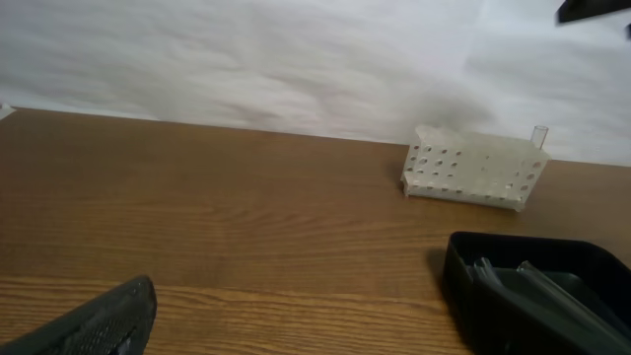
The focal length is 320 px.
Work out how far the gripper fingertips are from the rack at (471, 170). (in m) 0.444 m
